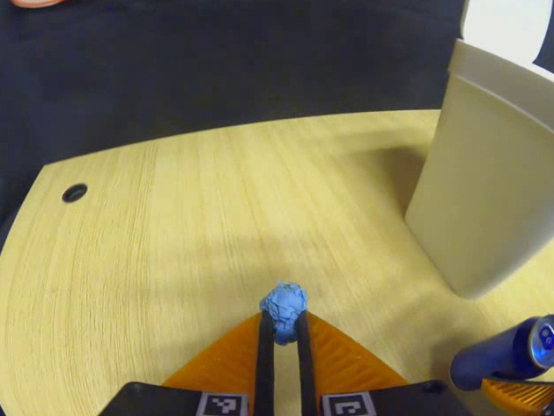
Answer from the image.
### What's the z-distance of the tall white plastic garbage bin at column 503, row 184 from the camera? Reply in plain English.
From where the picture was taken, the tall white plastic garbage bin at column 503, row 184 is about 19.7 cm away.

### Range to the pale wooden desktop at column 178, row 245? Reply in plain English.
The camera is separated from the pale wooden desktop at column 178, row 245 by 33.5 cm.

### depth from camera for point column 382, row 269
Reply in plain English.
The estimated depth of point column 382, row 269 from the camera is 31.6 cm.

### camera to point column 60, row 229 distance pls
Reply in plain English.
The camera sees point column 60, row 229 at a depth of 33.9 cm.

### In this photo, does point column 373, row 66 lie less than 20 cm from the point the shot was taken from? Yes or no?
no

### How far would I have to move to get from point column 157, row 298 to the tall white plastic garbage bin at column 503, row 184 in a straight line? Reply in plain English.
The actual distance between point column 157, row 298 and the tall white plastic garbage bin at column 503, row 184 is close to 37.7 cm.

